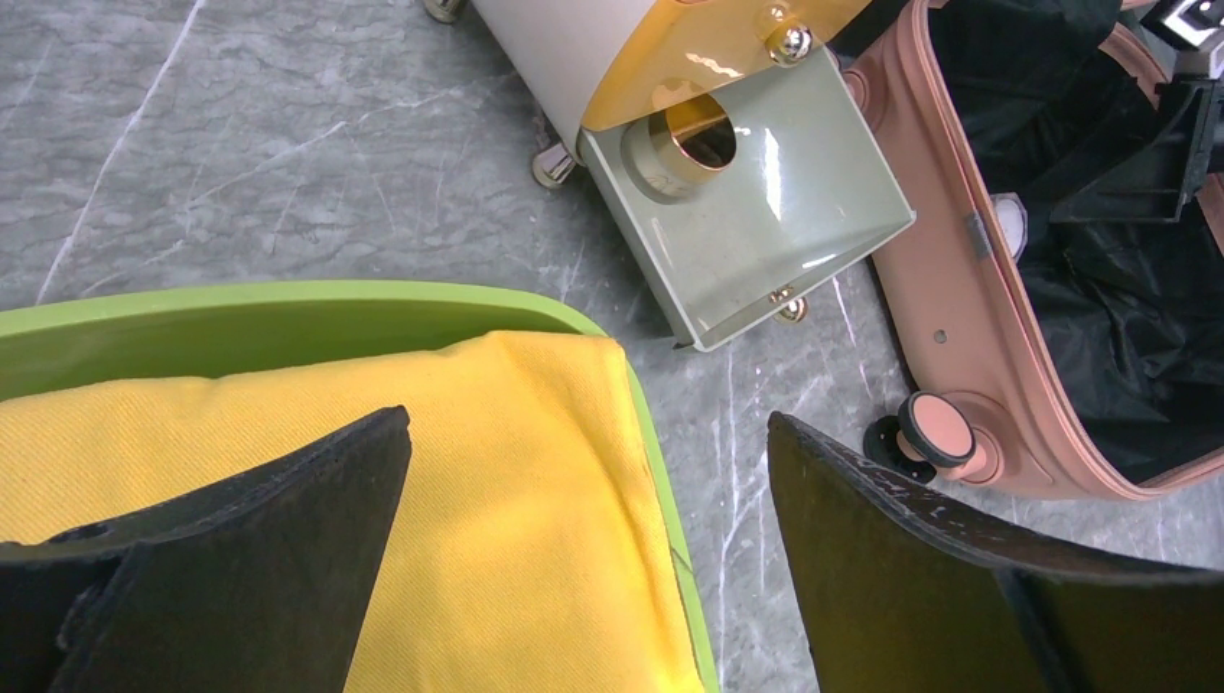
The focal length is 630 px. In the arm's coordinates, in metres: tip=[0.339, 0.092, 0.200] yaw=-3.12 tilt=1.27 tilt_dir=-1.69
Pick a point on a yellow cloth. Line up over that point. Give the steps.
Yellow cloth: at (524, 602)
Where the gripper would land: (478, 482)
Gap right in the picture ~ 0.021 m
Gap up in the picture ~ -0.044 m
Picture right, in the arm's axes = (cos(yaw), sin(yaw)) = (cos(-3.12), sin(-3.12)) = (-1.000, -0.022)
Picture up, in the arm's axes = (-sin(yaw), cos(yaw)) = (0.022, -1.000)
Move = gap right * picture right + gap up * picture up = 0.021 * (-1.000, -0.022) + (-0.044) * (0.022, -1.000) = (-0.022, 0.044) m
Goal = tip + move = (0.339, 0.092) + (-0.022, 0.044) = (0.317, 0.136) m
Length of the move = sqrt((-0.022)**2 + 0.044**2) = 0.049 m
Lined up already (within 0.02 m)? 0.049 >= 0.02, so no
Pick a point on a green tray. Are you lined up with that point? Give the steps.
Green tray: at (210, 331)
Where the gripper would land: (478, 482)
Gap right in the picture ~ -0.102 m
Gap up in the picture ~ 0.046 m
Picture right, in the arm's axes = (cos(yaw), sin(yaw)) = (cos(-3.12), sin(-3.12)) = (-1.000, -0.022)
Picture up, in the arm's axes = (-sin(yaw), cos(yaw)) = (0.022, -1.000)
Move = gap right * picture right + gap up * picture up = -0.102 * (-1.000, -0.022) + 0.046 * (0.022, -1.000) = (0.103, -0.044) m
Goal = tip + move = (0.339, 0.092) + (0.103, -0.044) = (0.442, 0.048) m
Length of the move = sqrt(0.103**2 + (-0.044)**2) = 0.112 m
Lined up (within 0.02 m)? 0.112 >= 0.02, so no
